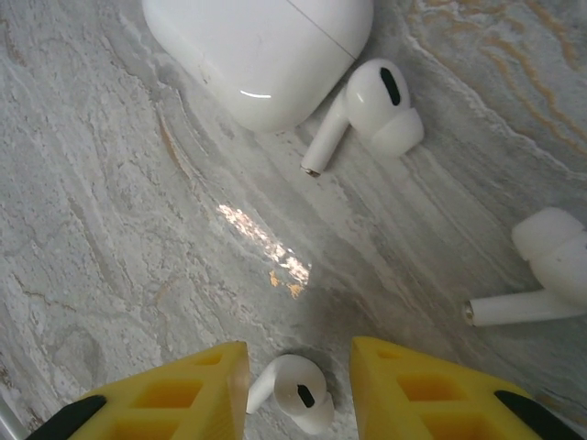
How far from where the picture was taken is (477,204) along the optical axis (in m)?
0.08

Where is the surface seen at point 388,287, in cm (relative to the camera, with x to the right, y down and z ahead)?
(2.5, 1.8, 9.5)

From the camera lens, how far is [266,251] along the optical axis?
0.11 m

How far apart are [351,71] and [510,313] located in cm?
6.9

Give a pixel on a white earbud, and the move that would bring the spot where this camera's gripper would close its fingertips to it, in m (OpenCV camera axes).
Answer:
(295, 395), offset (-0.001, 0.013, 0.005)

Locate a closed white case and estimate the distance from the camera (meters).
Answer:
(258, 50), 0.080 meters

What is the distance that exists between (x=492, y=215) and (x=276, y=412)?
0.292ft

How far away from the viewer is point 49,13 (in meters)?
0.14

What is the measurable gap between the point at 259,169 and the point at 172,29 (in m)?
0.04

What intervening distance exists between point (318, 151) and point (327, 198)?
1.4cm

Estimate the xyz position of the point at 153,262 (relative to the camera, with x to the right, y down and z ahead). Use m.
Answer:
(-0.052, 0.015, 0.131)

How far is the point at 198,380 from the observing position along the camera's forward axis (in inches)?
2.77

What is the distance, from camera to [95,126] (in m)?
0.13

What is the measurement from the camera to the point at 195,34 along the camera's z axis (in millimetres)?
86

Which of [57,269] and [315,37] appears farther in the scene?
[57,269]

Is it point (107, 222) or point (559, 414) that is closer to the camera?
point (559, 414)

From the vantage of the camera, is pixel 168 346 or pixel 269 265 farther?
pixel 168 346

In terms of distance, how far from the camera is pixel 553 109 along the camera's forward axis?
0.247 feet

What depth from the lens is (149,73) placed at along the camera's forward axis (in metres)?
0.12
